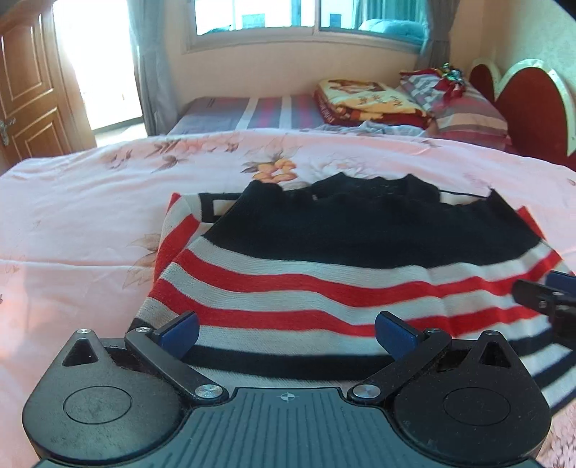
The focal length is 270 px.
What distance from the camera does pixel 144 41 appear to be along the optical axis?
1134mm

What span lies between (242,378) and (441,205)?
276 mm

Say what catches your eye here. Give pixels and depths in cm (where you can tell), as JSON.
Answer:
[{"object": "folded patterned blanket", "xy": [360, 101], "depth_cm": 110.8}, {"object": "pink floral bedspread", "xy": [90, 216], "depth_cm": 28.6}, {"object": "red headboard", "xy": [529, 108]}, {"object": "wooden door", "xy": [28, 90]}, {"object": "small knitted sweater", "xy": [360, 234], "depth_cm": 23.5}]

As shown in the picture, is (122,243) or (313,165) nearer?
(122,243)

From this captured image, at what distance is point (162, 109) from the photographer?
1489mm

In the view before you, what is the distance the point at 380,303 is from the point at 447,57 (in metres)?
1.992

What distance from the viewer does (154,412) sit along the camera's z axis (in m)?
0.049

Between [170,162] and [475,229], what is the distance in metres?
0.414

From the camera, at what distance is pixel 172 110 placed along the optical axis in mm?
1544

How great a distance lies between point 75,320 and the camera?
18.7cm

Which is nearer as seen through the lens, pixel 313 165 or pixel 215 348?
pixel 215 348

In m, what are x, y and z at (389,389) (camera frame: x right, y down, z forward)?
(0.027, 0.038, 0.062)

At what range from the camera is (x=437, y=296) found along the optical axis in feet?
0.588

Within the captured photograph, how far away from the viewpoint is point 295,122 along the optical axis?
1189mm

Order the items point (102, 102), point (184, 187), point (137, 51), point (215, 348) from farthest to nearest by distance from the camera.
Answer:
point (102, 102)
point (137, 51)
point (184, 187)
point (215, 348)

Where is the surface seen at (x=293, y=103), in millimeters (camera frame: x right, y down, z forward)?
(29, -857, 1423)

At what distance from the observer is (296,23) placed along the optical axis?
4.462ft

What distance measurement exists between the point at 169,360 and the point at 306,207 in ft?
0.707
